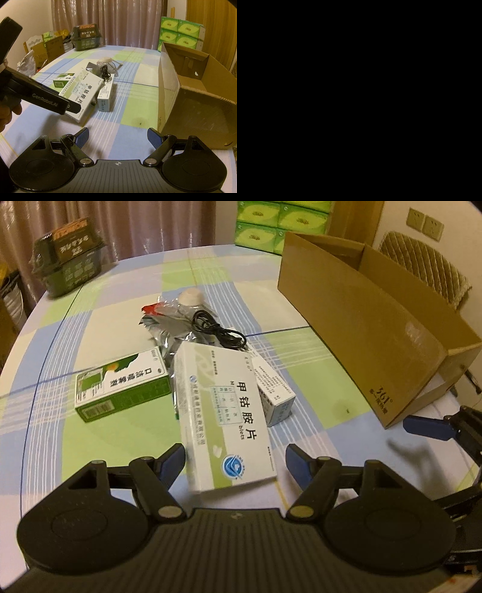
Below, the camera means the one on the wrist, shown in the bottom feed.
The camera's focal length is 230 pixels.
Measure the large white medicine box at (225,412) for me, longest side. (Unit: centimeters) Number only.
11.8
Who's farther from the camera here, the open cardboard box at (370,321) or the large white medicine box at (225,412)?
open cardboard box
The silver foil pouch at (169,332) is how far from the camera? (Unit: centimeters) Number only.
23.7
